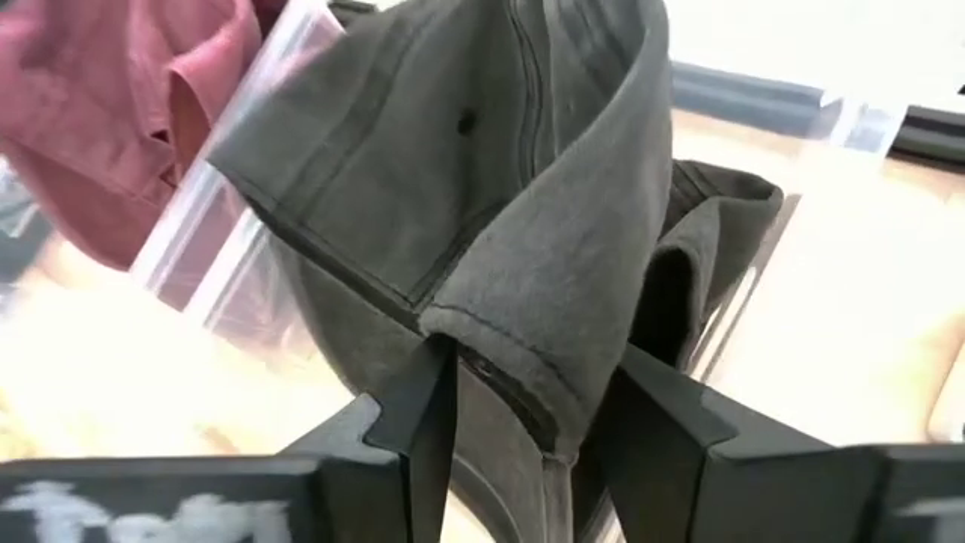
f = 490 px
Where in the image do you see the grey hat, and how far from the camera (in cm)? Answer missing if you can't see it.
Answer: x=513, y=355, 8.5 cm
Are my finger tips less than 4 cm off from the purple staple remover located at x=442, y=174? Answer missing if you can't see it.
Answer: missing
